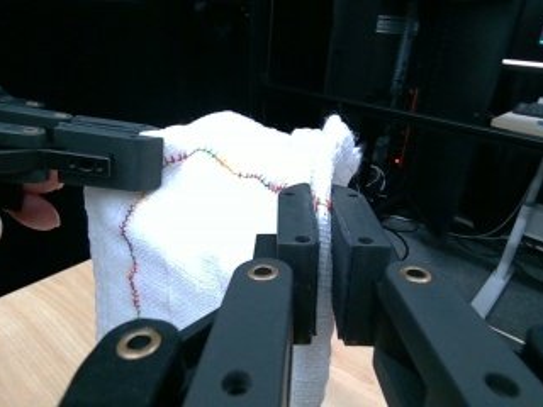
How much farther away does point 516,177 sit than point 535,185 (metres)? Approximately 0.36 m.
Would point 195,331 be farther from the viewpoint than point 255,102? no
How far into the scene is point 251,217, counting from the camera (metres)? 0.13 m from the camera.
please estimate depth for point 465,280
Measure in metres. Approximately 1.57 m.
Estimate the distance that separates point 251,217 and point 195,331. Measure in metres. approx 0.07 m
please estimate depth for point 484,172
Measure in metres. Roughly 1.84 m from the viewpoint.
